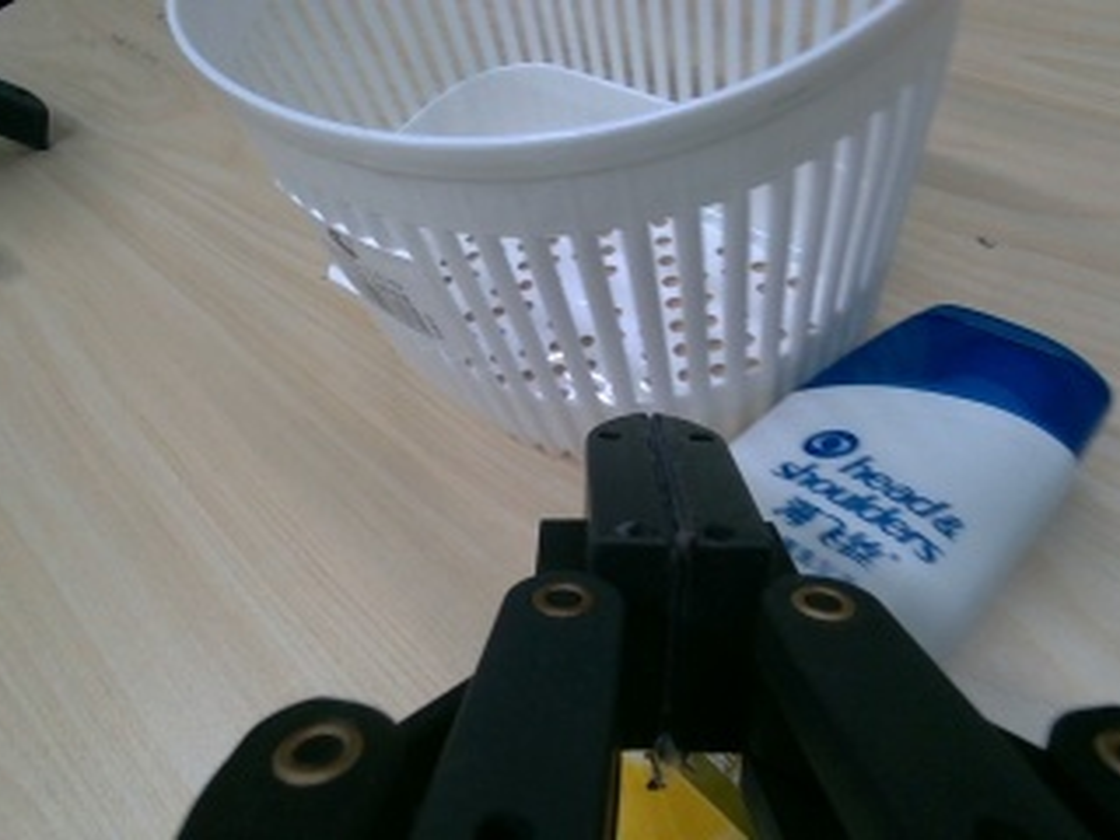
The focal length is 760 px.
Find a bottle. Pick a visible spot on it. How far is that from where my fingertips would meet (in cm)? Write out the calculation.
Where the fingertips would meet: at (633, 464), depth ≈ 11.2 cm
Bottle: at (904, 463), depth ≈ 14.0 cm
Forward = object depth - fingertip depth = 14.0 - 11.2 = 2.8 cm
Right of the fingertips ≈ 5.3 cm
Down from the fingertips ≈ 0.2 cm
Distance = sqrt(forward^2 + right^2 + down^2) = sqrt(2.8^2 + 5.3^2 + 0.2^2) = 6.0 cm
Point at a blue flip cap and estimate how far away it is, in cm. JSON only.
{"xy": [964, 355], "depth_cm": 15.3}
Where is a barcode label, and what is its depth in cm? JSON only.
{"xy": [379, 271], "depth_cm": 14.9}
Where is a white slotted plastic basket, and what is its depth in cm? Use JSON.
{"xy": [596, 176], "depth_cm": 10.9}
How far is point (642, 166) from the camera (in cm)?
10.8
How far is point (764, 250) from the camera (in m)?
0.132
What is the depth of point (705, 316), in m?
0.140
